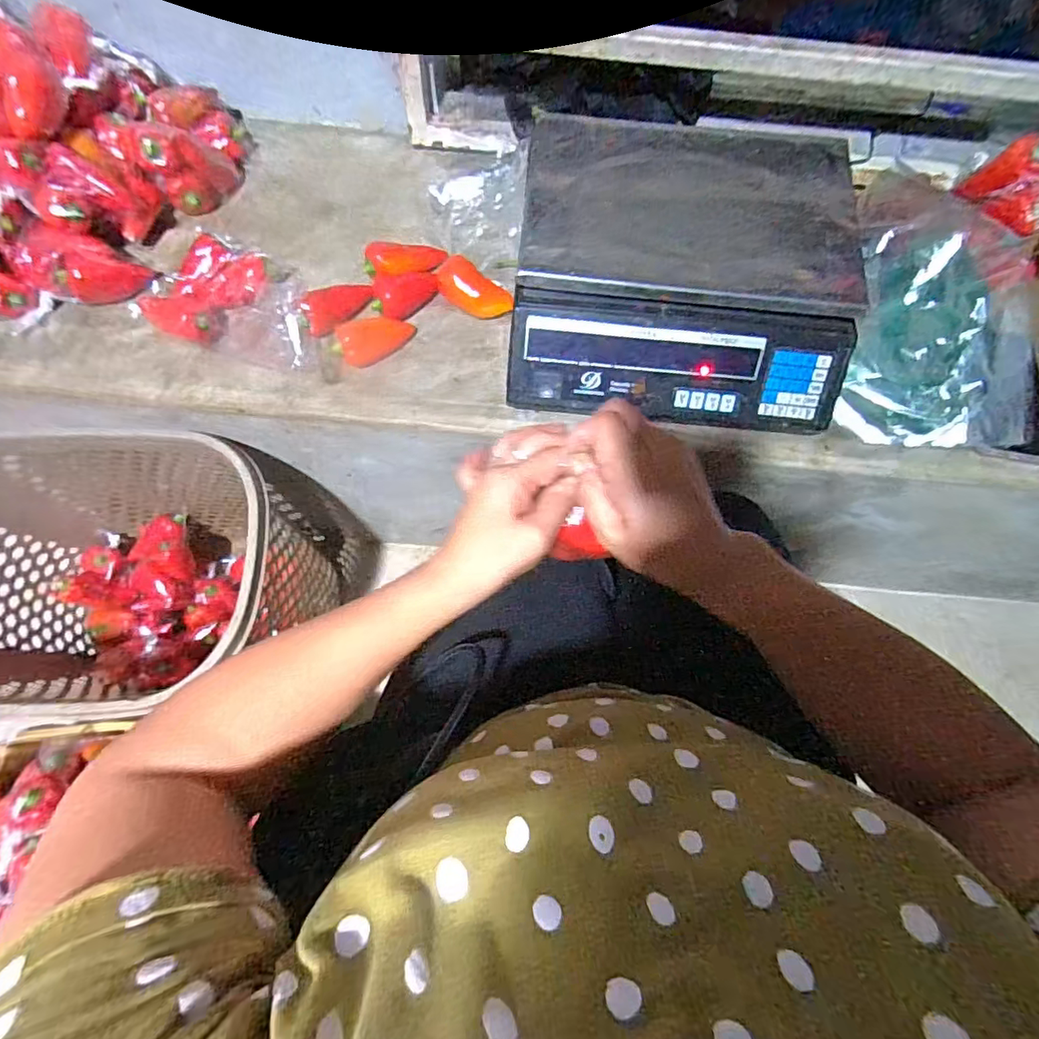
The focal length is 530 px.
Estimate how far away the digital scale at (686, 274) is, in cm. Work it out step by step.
Edge pixels: (513, 291), (867, 291)
Real span ~ 37.2 cm
Span in the image = 867 - 513 = 354 px
Depth = focal length * real span / span in the image = 530 * 37.2 / 354 = 55.7 cm
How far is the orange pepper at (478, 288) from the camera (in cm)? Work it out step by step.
Edge pixels: (439, 266), (504, 315)
Real span ~ 9.4 cm
Span in the image = sqrt((504 - 439)**2 + (315 - 266)**2) = 81 px
Depth = focal length * real span / span in the image = 530 * 9.4 / 81 = 61.5 cm
